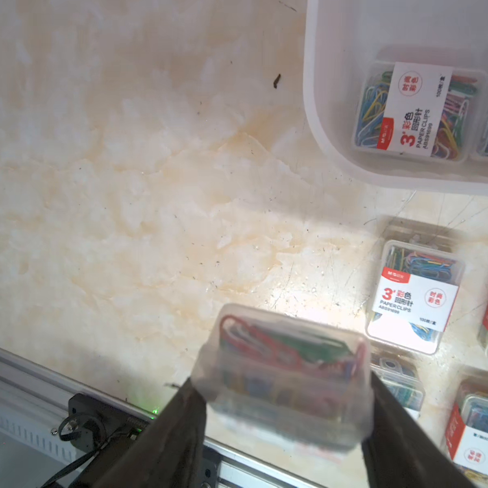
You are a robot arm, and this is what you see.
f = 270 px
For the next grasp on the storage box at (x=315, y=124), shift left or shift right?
right

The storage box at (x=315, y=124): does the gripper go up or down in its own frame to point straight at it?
up

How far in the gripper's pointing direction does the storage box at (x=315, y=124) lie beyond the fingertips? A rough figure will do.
10 cm

